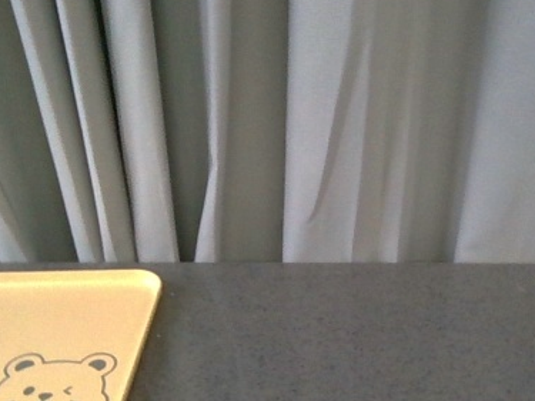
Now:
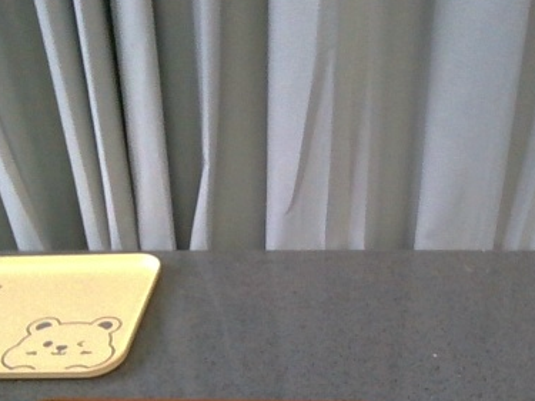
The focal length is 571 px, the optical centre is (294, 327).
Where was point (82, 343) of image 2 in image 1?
[69, 389]
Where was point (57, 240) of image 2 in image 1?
[42, 249]
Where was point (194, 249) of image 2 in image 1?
[200, 260]
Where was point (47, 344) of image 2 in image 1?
[28, 391]
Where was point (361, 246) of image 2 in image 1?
[394, 258]
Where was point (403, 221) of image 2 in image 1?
[442, 230]
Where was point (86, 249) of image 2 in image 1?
[75, 260]
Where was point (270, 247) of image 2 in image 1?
[288, 259]
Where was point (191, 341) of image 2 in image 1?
[200, 388]
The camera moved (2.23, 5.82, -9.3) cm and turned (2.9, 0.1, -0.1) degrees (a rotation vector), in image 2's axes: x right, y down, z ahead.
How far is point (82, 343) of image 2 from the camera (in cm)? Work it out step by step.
Same point in image 1: (69, 389)
Lens distortion: small
With the camera's turn undone = (69, 389) rotated by (-2.9, -0.1, 0.1) degrees = (66, 418)
Disparity in y = 418 - 343 = 75 px
Pixels from centre = 418 - 327 = 91 px
Depth = (focal length · move down - pixels from centre · move ahead) / disparity = (571 · 5.82 - 91 · (-9.3)) / 75 = (3323.22 - (-846.3)) / 75 = 4169.52 / 75 = 55.6 cm
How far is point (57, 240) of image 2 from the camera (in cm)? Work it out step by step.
Same point in image 1: (42, 249)
Lens distortion: small
With the camera's turn undone = (42, 249) rotated by (-2.9, -0.1, 0.1) degrees = (42, 278)
Disparity in y = 278 - 240 = 38 px
Pixels from centre = 278 - 327 = -49 px
Depth = (focal length · move down - pixels from centre · move ahead) / disparity = (571 · 5.82 - (-49) · (-9.3)) / 38 = (3323.22 - 455.7) / 38 = 2867.52 / 38 = 75.5 cm
